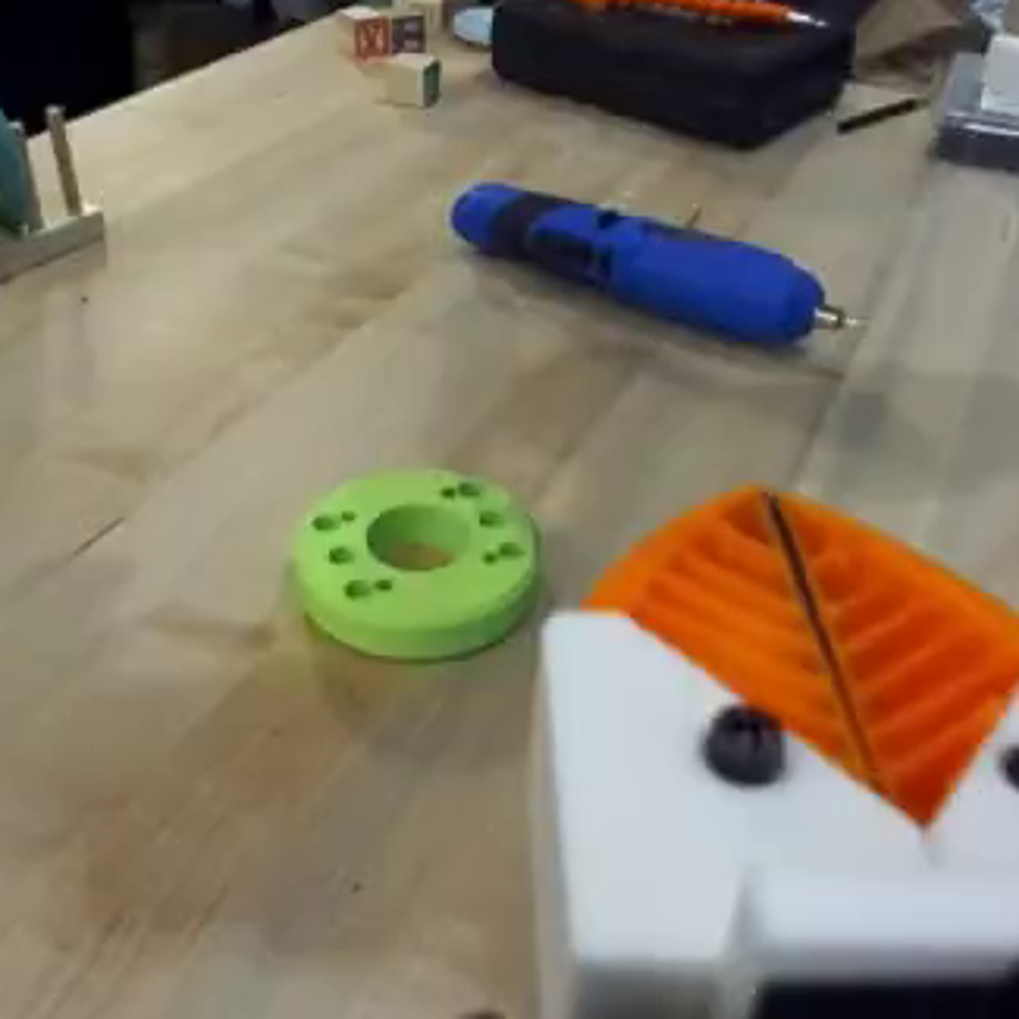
- the black case @ (725, 83) width: 7.6 centimetres
- the black case @ (725, 83) len: 26.2 centimetres
- depth of the black case @ (725, 83): 76.8 centimetres
